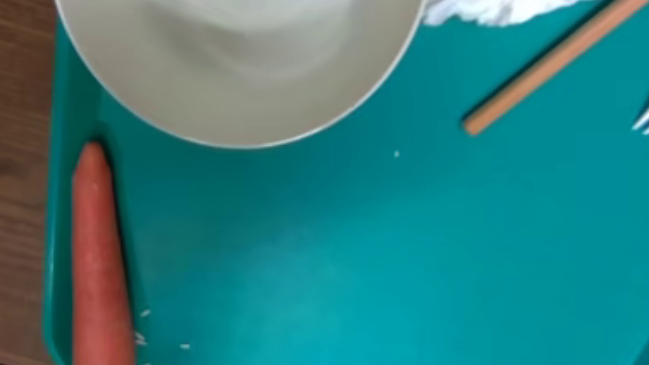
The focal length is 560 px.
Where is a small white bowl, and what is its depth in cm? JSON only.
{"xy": [243, 6], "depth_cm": 21.5}
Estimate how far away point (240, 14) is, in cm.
21.7
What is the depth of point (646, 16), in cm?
20.4
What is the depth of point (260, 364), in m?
0.295
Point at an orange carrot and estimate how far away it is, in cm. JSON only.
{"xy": [102, 274], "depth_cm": 25.8}
